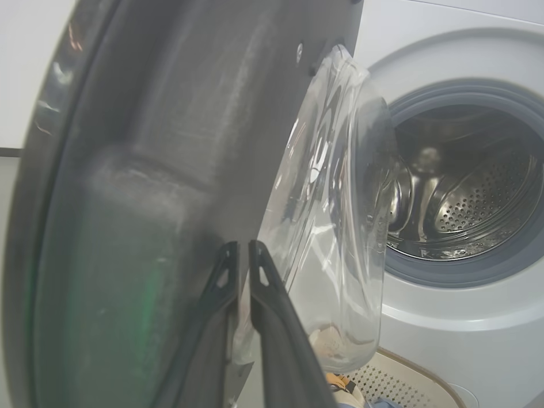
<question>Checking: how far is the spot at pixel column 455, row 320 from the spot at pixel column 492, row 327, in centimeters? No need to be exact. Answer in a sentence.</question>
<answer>Between the spot at pixel column 455, row 320 and the spot at pixel column 492, row 327, the distance is 5 cm.</answer>
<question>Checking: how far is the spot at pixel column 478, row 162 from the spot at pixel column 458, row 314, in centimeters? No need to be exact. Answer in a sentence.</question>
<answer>Between the spot at pixel column 478, row 162 and the spot at pixel column 458, row 314, the distance is 41 cm.</answer>
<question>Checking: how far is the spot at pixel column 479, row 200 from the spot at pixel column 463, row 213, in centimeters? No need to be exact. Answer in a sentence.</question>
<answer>Between the spot at pixel column 479, row 200 and the spot at pixel column 463, row 213, the distance is 5 cm.</answer>
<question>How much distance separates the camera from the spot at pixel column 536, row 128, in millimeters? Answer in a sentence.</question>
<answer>From the lens, the spot at pixel column 536, row 128 is about 401 mm away.</answer>
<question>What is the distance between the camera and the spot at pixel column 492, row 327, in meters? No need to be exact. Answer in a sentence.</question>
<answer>In this image, the depth of the spot at pixel column 492, row 327 is roughly 0.48 m.</answer>
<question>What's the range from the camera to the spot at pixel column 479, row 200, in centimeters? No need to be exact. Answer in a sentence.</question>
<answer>From the lens, the spot at pixel column 479, row 200 is about 76 cm away.</answer>
